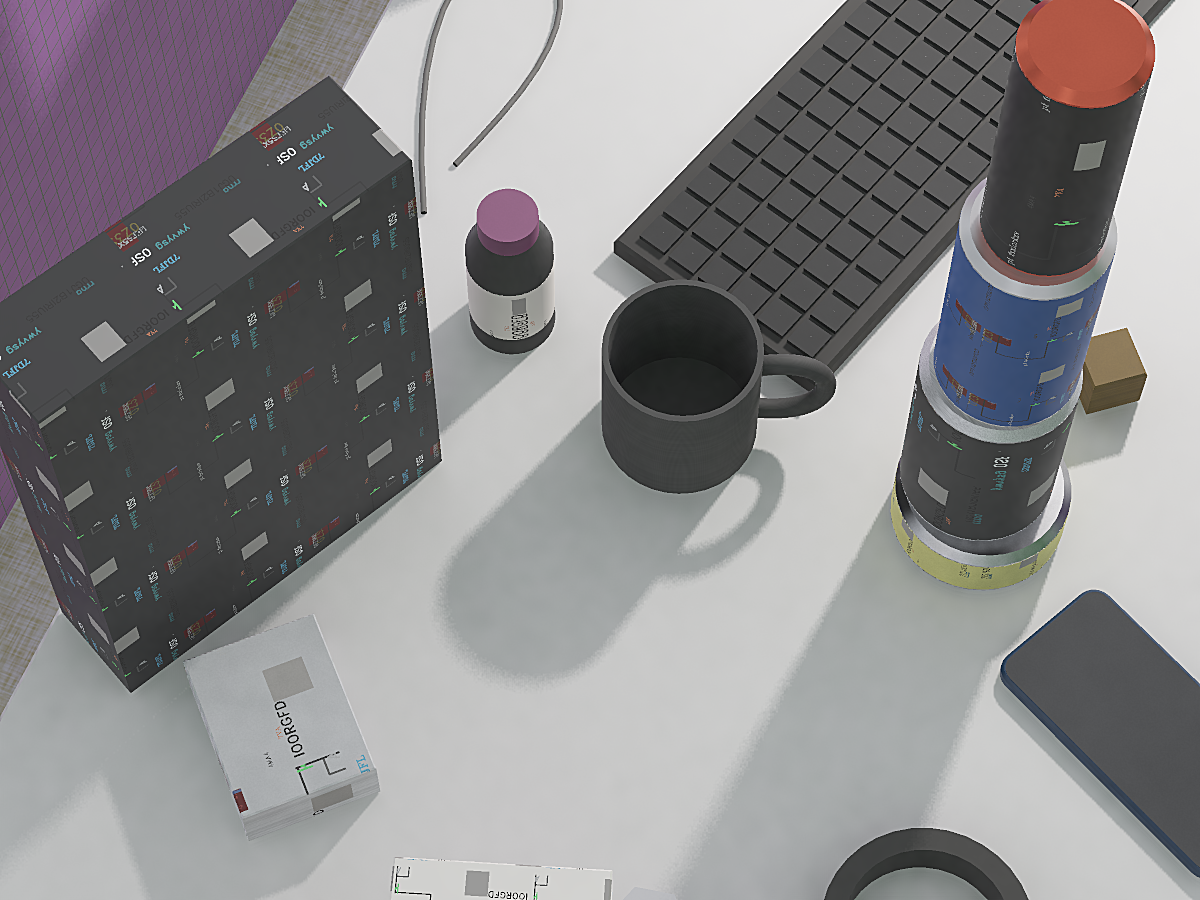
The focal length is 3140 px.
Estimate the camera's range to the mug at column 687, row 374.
1.6 meters.
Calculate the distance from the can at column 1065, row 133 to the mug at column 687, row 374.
0.4 meters.
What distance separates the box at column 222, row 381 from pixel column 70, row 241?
1.0 meters.
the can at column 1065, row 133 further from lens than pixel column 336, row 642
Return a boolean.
False
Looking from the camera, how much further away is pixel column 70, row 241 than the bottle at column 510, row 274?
0.8 meters.
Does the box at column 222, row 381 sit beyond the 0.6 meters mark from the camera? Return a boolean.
True
